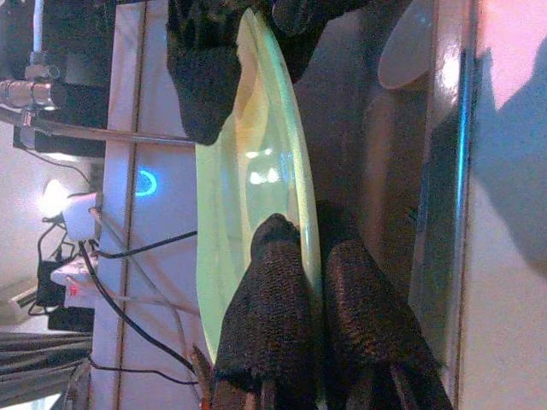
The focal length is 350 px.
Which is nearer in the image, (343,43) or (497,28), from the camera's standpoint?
(497,28)

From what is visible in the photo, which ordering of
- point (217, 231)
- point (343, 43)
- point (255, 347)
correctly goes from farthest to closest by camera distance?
point (343, 43) → point (217, 231) → point (255, 347)

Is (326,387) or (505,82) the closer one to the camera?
(326,387)

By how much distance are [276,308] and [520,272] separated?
9.4cm

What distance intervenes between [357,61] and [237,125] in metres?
0.391

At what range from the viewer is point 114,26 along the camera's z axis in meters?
0.543

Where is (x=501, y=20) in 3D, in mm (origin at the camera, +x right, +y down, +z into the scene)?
(83, -70, 128)

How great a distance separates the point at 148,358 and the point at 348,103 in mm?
503

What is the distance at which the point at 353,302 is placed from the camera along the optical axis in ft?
0.211

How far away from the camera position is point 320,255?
0.078 meters

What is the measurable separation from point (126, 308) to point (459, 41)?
545 mm

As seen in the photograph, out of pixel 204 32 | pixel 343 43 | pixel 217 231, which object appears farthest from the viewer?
pixel 343 43

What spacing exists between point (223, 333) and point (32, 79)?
0.342 meters

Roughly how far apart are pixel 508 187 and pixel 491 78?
4.3cm

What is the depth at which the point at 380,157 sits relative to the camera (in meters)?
0.515

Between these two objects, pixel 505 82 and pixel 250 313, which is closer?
pixel 250 313

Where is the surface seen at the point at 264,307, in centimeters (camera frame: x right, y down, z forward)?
(-0.2, 1.9, 6.5)

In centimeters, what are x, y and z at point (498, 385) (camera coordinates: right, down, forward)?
(7.5, 6.1, 11.7)

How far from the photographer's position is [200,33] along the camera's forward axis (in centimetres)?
11.0

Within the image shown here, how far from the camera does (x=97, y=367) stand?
1.710 ft

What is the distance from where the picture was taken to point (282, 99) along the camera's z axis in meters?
0.099

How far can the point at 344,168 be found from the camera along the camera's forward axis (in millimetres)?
527

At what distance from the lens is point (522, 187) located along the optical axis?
115 millimetres
